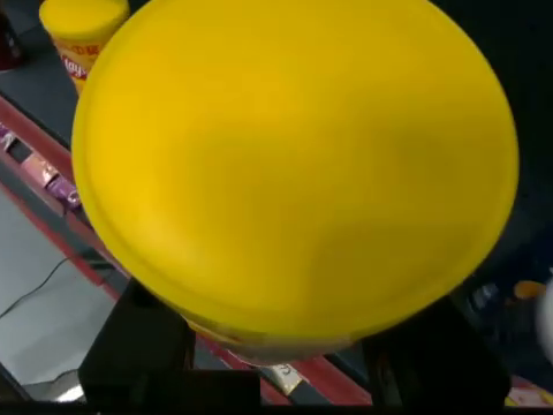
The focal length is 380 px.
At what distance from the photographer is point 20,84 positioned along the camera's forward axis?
20.54 inches

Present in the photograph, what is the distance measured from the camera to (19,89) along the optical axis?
51.7cm

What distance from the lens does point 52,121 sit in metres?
0.49

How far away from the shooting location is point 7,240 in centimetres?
124.7

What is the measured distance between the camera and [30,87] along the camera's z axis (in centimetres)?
52.2

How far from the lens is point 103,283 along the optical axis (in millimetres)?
1210

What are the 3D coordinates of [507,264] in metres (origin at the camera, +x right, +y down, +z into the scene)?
(0.201, 0.050, 0.350)

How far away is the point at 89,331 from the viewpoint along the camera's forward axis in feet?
3.85

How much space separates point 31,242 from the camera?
1.25 m

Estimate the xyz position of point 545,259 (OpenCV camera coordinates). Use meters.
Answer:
(0.206, 0.041, 0.310)

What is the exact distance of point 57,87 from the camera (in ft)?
1.73

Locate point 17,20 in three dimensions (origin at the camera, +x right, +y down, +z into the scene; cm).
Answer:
(-44.9, -32.6, 61.0)

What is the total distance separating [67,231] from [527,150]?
4.253 feet
